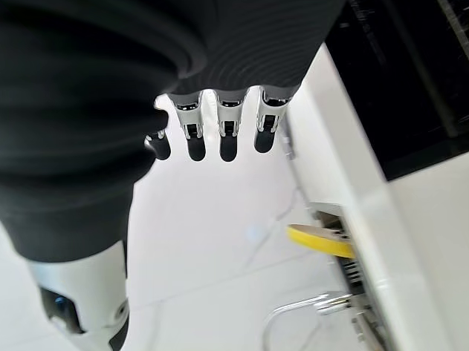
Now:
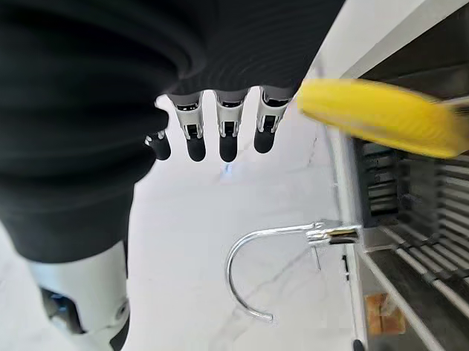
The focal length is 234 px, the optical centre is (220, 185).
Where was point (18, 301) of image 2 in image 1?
out of view
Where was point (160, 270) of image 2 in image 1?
out of view
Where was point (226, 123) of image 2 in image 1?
on the gripper
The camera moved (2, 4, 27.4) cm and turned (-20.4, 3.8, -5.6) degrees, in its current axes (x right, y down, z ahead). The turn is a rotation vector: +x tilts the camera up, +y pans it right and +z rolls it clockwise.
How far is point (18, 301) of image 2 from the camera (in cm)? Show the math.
Match in image 1: out of view, so can't triangulate
Estimated depth: about 65.5 cm
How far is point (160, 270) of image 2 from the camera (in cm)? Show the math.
Match in image 1: out of view, so can't triangulate
Estimated depth: about 68.6 cm
